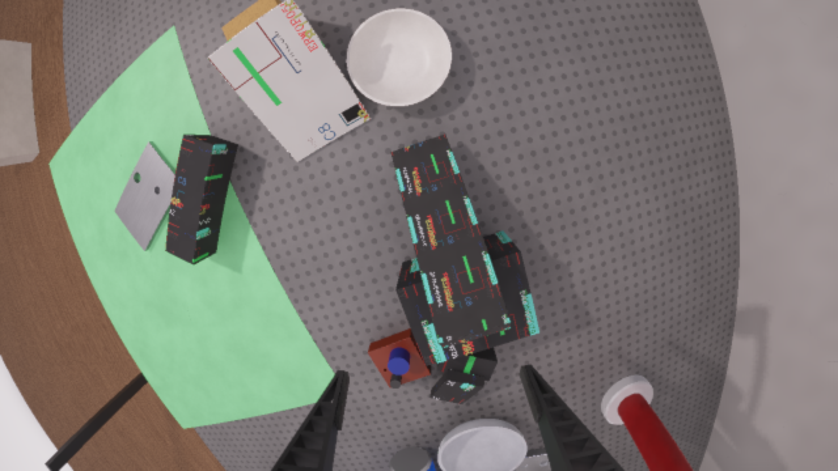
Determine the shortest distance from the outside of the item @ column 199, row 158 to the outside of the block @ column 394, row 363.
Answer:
9 in
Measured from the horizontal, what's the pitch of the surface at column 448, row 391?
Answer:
33 deg
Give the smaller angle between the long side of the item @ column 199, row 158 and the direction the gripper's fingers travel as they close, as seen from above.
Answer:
70 deg
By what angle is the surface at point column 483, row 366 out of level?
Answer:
1 deg
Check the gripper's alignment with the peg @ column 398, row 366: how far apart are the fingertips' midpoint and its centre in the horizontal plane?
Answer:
6 in
